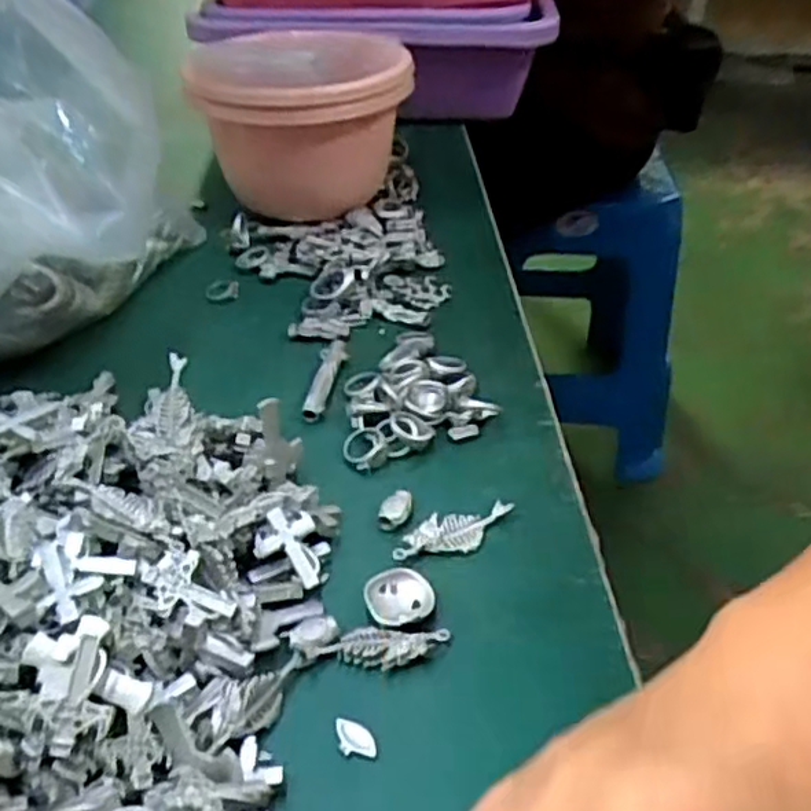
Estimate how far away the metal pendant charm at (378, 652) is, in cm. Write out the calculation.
Opposite edges: (305, 654), (451, 634)
True size ≈ 5.6 cm
Size in pixels = √((451 - 305)² + (654 - 634)²) = 147 px
Focal length ≈ 840 px
Depth = focal length · true size / size in pixels = 840 · 5.6 / 147 = 32.0 cm
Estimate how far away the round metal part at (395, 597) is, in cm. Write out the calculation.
Opposite edges: (363, 597), (436, 597)
True size ≈ 2.9 cm
Size in pixels = 436 - 363 = 73 px
Depth = focal length · true size / size in pixels = 840 · 2.9 / 73 = 33.4 cm
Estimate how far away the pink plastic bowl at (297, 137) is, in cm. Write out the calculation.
Opposite edges: (184, 86), (414, 86)
True size ≈ 15.4 cm
Size in pixels = 414 - 184 = 230 px
Depth = focal length · true size / size in pixels = 840 · 15.4 / 230 = 56.2 cm
